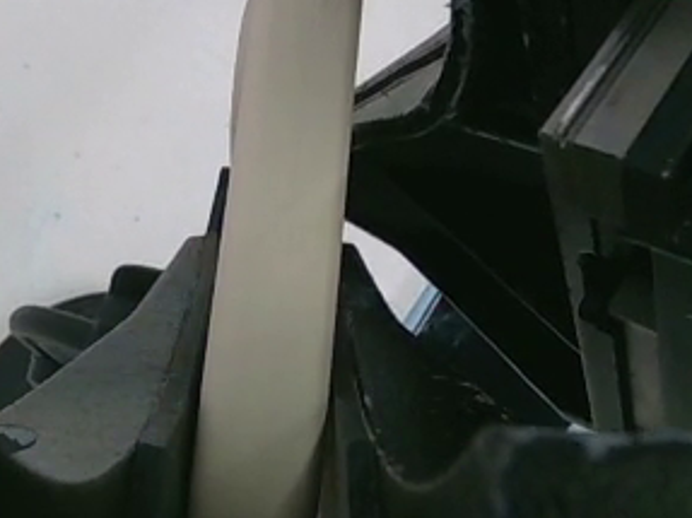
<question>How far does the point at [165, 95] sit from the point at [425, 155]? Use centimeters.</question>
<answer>27.2 centimeters.</answer>
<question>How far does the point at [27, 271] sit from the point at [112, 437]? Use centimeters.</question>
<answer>30.2 centimeters.</answer>
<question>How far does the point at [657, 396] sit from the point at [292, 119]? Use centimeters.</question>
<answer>6.4 centimeters.</answer>
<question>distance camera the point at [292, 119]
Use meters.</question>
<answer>0.091 meters.</answer>
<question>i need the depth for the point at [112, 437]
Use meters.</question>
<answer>0.076 meters.</answer>
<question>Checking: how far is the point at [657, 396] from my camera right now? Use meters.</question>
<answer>0.125 meters.</answer>
